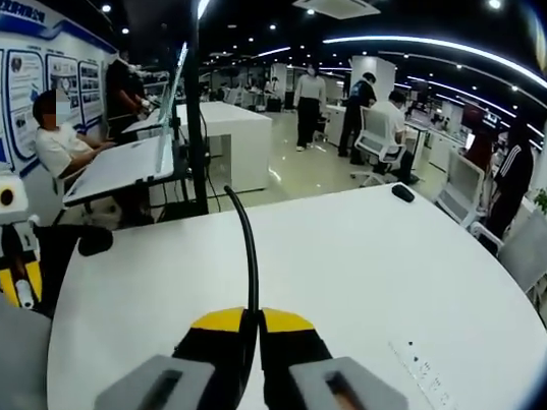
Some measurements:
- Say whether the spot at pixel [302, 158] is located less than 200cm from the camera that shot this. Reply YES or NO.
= NO
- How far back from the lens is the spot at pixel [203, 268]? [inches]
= 14.8
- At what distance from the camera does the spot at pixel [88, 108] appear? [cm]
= 216.7
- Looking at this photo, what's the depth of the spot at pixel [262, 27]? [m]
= 3.828
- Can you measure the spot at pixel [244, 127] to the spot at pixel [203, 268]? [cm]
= 158.4
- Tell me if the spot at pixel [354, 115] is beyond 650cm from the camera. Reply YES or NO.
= NO
